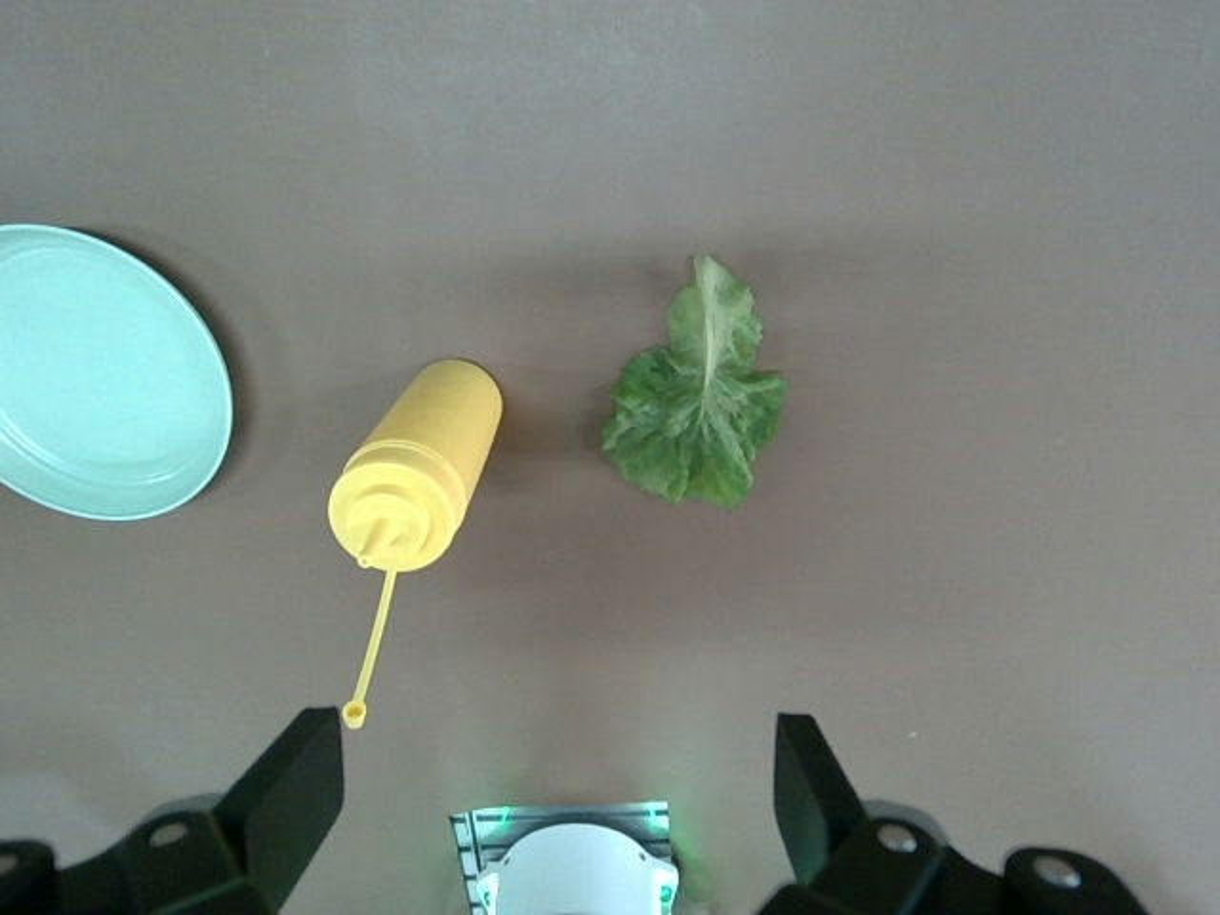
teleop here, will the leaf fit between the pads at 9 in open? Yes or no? yes
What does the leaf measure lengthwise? ~6.0 in
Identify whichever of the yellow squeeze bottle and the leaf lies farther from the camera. the leaf
